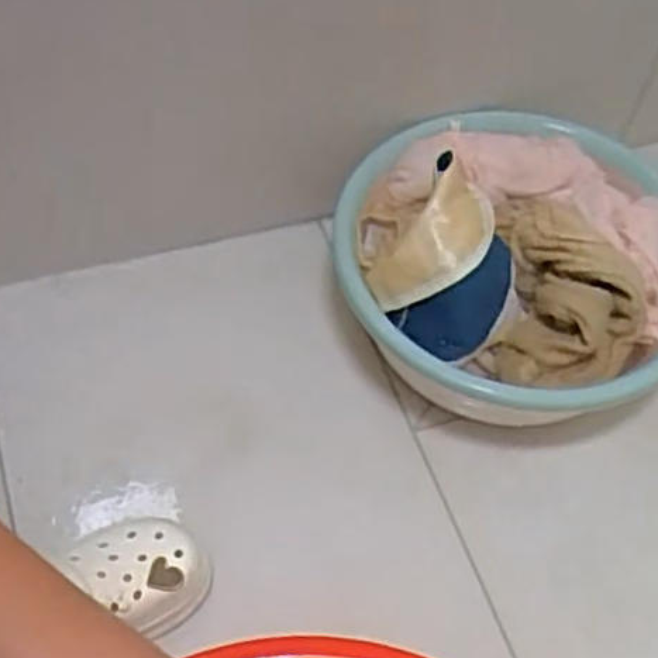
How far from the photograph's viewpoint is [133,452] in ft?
3.182

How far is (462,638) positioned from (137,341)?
18.92 inches

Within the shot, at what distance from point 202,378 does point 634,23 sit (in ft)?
2.279

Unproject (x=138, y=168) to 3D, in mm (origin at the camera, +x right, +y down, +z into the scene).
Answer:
(-226, -189, 1093)

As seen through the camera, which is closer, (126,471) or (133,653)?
(133,653)

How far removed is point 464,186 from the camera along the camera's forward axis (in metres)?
0.937

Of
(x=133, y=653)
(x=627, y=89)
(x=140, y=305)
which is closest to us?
(x=133, y=653)

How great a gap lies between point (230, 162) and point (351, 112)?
15.2 centimetres

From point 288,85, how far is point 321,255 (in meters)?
0.195

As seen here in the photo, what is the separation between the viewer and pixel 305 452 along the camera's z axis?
985 millimetres

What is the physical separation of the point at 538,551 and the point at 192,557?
1.173 feet

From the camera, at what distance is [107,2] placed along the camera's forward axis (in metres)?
0.912

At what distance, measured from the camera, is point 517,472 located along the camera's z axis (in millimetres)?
952

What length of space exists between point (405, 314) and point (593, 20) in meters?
0.499

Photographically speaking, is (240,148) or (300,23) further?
(240,148)

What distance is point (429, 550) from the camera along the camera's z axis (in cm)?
92.9

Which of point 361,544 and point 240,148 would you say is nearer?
point 361,544

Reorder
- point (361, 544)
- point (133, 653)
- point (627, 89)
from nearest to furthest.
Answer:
1. point (133, 653)
2. point (361, 544)
3. point (627, 89)

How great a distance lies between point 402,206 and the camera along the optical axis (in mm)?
999

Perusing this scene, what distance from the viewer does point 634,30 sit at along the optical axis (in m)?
1.165

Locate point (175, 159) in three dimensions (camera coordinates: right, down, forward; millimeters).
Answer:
(-180, -196, 1081)

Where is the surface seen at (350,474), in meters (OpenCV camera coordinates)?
(0.023, 0.158, 0.974)

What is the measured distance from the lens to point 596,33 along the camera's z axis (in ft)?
3.765
